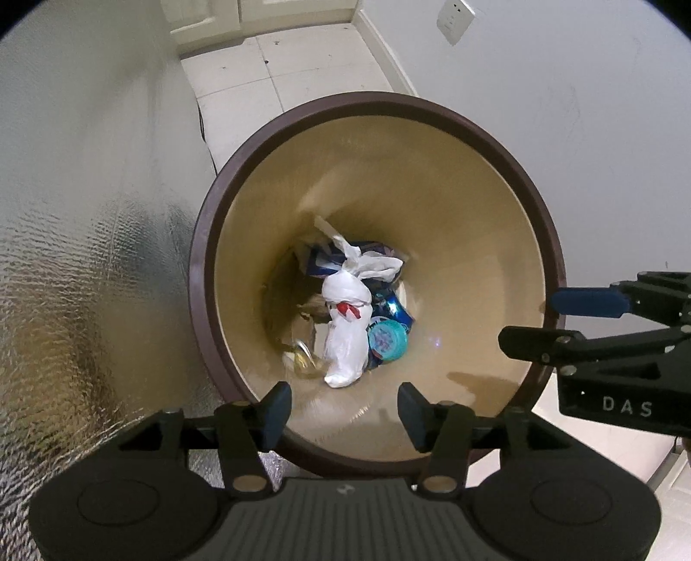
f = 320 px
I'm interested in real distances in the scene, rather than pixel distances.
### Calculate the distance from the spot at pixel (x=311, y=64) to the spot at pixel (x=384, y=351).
Roughly 79.5 cm

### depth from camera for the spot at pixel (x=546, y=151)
Roughly 40.3 cm

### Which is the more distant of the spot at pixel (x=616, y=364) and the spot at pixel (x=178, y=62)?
The spot at pixel (x=178, y=62)

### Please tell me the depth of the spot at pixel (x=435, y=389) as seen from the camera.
Roughly 28.5 cm

